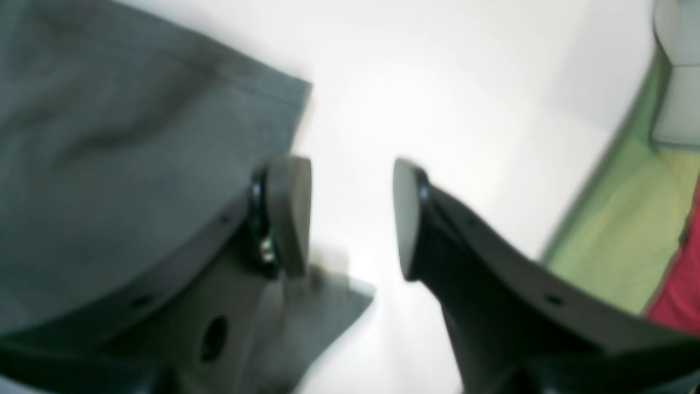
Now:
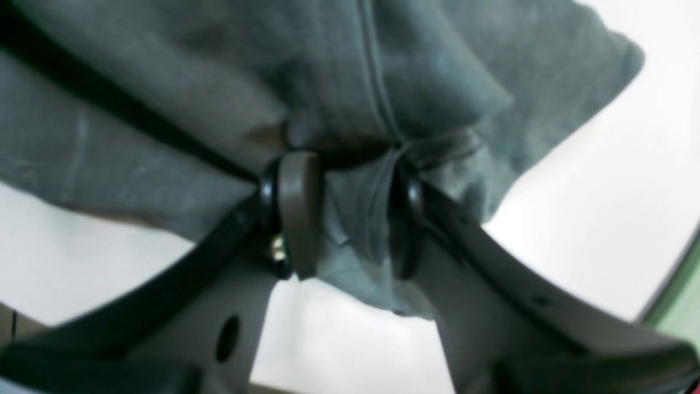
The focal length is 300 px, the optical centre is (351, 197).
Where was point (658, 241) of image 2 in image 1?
[431, 338]
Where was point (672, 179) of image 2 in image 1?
[429, 301]
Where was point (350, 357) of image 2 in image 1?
out of view
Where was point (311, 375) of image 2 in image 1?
out of view
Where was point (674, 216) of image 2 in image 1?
[437, 323]
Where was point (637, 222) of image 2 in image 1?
[414, 329]
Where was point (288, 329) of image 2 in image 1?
out of view
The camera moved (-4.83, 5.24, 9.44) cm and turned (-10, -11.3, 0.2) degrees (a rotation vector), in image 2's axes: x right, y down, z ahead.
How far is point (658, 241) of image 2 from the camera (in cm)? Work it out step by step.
Same point in image 1: (431, 338)
Lens distortion: small
With the camera's turn undone = (431, 338) rotated by (10, 11.3, -0.2) degrees = (492, 286)
Parallax in x = 492 − 658 = -166 px
Pixels from centre = 492 − 351 = 141 px
Depth = (focal length × move right − pixels from centre × move ahead) ÷ parallax = (300 × (-4.83) − 141 × 9.44) ÷ (-166) = (-1449 − 1331.04) ÷ (-166) = -2780.04 ÷ (-166) = 16.7 cm
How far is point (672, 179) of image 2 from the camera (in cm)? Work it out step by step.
Same point in image 1: (429, 301)
Lens distortion: small
With the camera's turn undone = (429, 301) rotated by (10, 11.3, -0.2) degrees = (492, 250)
Parallax in x = 492 − 672 = -180 px
Pixels from centre = 492 − 351 = 141 px
Depth = (focal length × move right − pixels from centre × move ahead) ÷ parallax = (300 × (-4.83) − 141 × 9.44) ÷ (-180) = (-1449 − 1331.04) ÷ (-180) = -2780.04 ÷ (-180) = 15.4 cm
